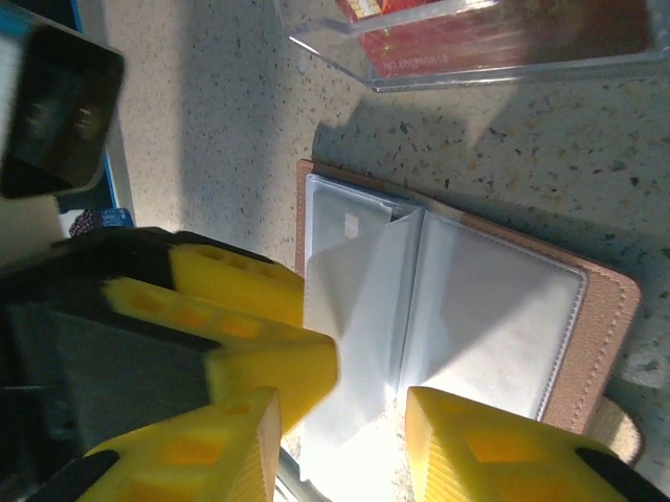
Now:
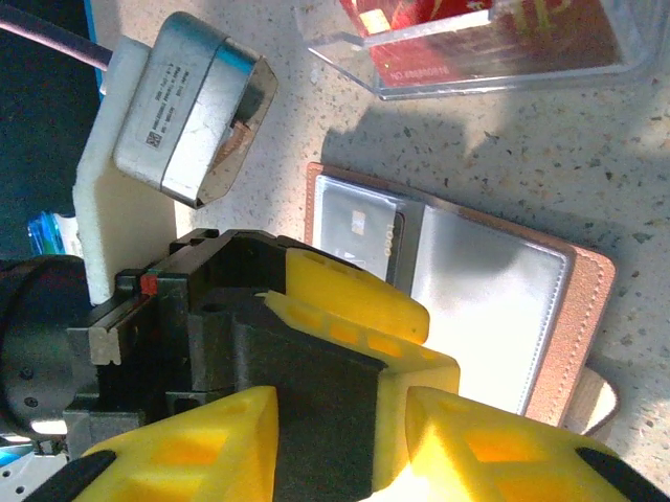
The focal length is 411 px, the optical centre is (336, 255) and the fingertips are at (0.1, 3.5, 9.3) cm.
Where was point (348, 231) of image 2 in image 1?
[340, 236]
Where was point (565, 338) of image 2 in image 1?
[581, 365]
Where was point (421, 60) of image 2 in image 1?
[416, 47]
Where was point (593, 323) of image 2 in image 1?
[612, 351]
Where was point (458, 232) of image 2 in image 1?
[461, 242]
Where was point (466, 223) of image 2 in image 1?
[470, 231]
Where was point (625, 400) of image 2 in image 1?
[649, 432]
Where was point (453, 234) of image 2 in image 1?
[457, 244]
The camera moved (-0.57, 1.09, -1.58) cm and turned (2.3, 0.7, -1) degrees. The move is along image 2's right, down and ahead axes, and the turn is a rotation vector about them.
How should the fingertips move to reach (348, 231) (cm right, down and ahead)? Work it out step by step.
In image 1: (340, 236)
Lens distortion: small
With the camera's turn undone = (340, 236) rotated by (-2.3, -0.7, 1) degrees = (335, 253)
Shift in y = 253 − 231 = 22 px
Pixels from centre = 253 − 255 = -2 px
Depth = (focal length × move down − pixels from centre × move ahead) / shift = (411 × 1.09 − (-2) × (-1.58)) / 22 = (447.99 − 3.16) / 22 = 444.83 / 22 = 20.2 cm
Right of the camera = (x − centre x) × depth / focal length = (348 − 336) × 20.2 / 411 = 0.6 cm
Down from the camera = (y − centre y) × depth / focal length = (231 − 255) × 20.2 / 411 = -1.2 cm
Offset = (right, down, depth) − fingertips = (0.6, -1.2, 20.2) − (0.1, 3.5, 9.3) = (0.5, -4.7, 10.9) cm
Between the fingers? no
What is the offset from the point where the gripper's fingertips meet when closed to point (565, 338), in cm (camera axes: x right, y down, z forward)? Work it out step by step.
In image 1: (581, 365)
Lens distortion: small
With the camera's turn undone = (581, 365) rotated by (-2.3, -0.7, 1) degrees = (575, 386)
Shift in y = 386 − 338 = 48 px
Pixels from centre = 386 − 255 = 131 px
Depth = (focal length × move down − pixels from centre × move ahead) / shift = (411 × 1.09 − 131 × (-1.58)) / 48 = (447.99 − (-206.98)) / 48 = 654.97 / 48 = 13.6 cm
Right of the camera = (x − centre x) × depth / focal length = (565 − 336) × 13.6 / 411 = 7.6 cm
Down from the camera = (y − centre y) × depth / focal length = (338 − 255) × 13.6 / 411 = 2.7 cm
Offset = (right, down, depth) − fingertips = (7.6, 2.7, 13.6) − (0.1, 3.5, 9.3) = (7.5, -0.8, 4.3) cm
Between the fingers? no
